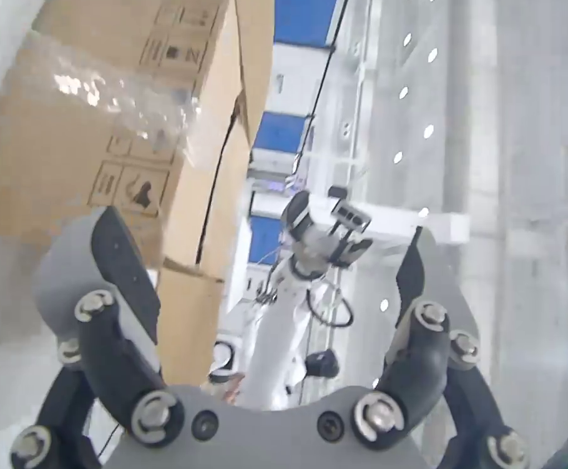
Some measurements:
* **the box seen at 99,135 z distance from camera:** 0.6ft
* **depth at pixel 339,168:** 22.0ft
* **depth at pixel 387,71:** 20.8ft
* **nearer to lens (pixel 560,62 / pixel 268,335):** Pixel 268,335
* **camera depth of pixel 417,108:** 20.5ft
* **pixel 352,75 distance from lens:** 20.5ft
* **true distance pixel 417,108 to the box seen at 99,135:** 23.7ft
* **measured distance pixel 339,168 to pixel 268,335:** 21.3ft
